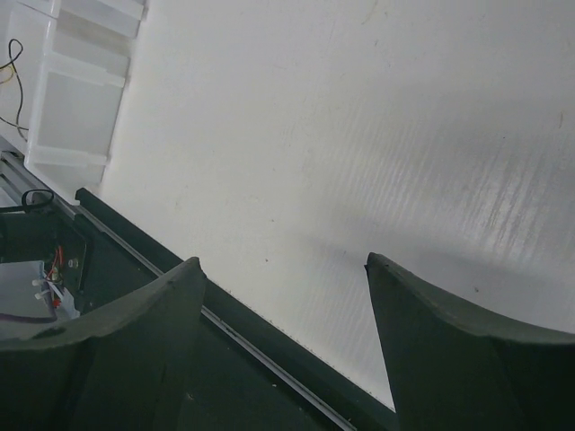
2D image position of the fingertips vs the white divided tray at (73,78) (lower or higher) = lower
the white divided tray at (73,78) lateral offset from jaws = 8.1 in left
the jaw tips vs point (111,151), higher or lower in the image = lower
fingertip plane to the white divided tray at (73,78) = 9.2 in
